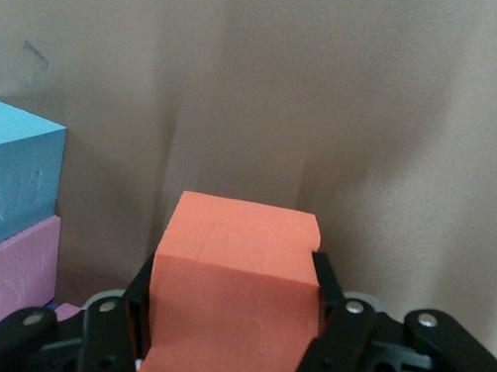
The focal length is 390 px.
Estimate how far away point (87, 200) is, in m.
0.238
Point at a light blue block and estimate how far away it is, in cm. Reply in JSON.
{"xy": [1, 149], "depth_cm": 19.1}
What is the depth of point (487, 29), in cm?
16.6
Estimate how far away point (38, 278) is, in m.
0.240
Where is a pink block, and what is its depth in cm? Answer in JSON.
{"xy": [8, 278], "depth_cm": 21.6}
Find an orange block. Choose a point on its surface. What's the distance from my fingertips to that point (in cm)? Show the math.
Where the fingertips would meet: pixel (239, 284), depth ≈ 16.4 cm
Orange block: pixel (235, 288), depth ≈ 12.1 cm
Ahead = object depth - fingertip depth = 12.1 - 16.4 = -4.3 cm
Right of the fingertips ≈ 0.1 cm
Down from the fingertips ≈ -1.5 cm
Distance = √(ahead² + right² + down²) = √((-4.3)² + 0.1² + (-1.5)²) = 4.6 cm
